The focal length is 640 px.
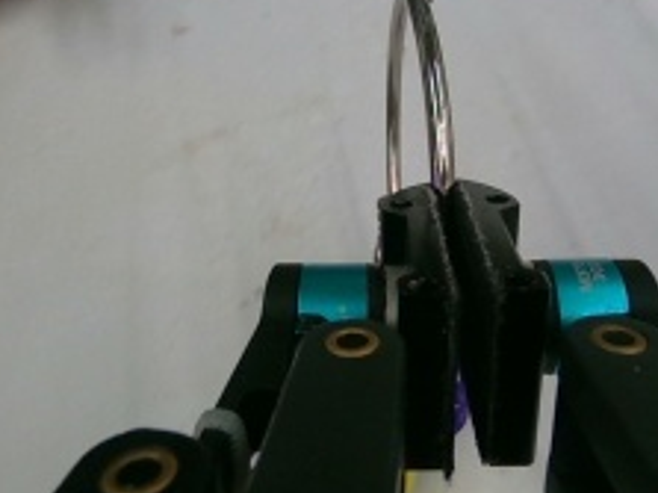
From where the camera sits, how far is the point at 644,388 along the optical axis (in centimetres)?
6.0

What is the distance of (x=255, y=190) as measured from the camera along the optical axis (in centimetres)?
30.1

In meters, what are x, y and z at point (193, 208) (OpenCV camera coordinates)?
(-0.063, -0.018, 0.304)

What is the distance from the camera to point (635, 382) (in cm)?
6.1

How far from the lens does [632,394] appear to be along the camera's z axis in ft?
0.195

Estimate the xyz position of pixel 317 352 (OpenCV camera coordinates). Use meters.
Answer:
(-0.001, 0.011, 0.069)

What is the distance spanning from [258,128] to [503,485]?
0.198 metres

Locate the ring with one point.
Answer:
[417,84]

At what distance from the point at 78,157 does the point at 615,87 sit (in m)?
0.268

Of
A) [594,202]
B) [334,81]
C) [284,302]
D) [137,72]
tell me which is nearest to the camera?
[284,302]

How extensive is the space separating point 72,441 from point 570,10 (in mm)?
301

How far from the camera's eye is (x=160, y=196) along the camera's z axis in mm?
313

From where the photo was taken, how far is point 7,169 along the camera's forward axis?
0.347 metres

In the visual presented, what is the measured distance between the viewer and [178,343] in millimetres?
270

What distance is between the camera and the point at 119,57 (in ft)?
1.228

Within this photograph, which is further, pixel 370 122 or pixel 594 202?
pixel 370 122

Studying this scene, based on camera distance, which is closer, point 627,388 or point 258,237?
point 627,388

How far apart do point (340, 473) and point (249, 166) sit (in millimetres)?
266
